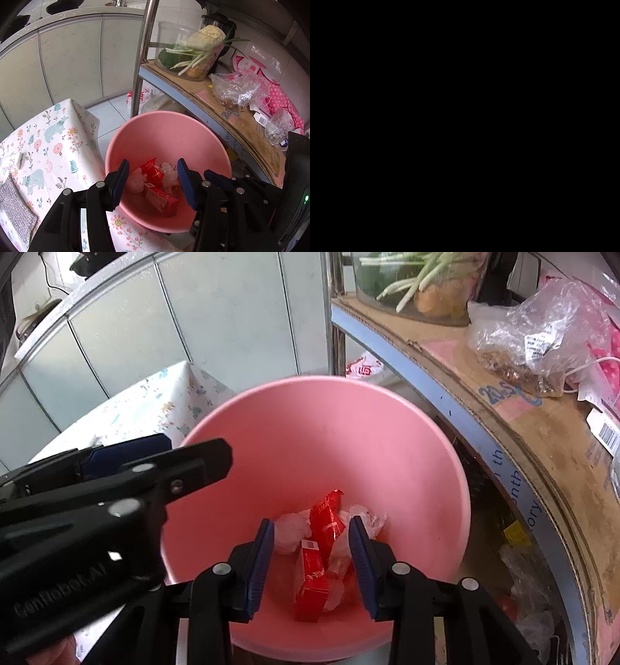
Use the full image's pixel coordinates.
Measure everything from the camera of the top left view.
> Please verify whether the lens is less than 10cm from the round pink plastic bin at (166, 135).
Nope
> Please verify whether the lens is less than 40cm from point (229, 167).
Yep
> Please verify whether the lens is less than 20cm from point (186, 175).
Yep
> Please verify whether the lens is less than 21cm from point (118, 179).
Yep
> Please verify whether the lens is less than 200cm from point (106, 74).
Yep
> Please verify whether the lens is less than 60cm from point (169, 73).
Yep
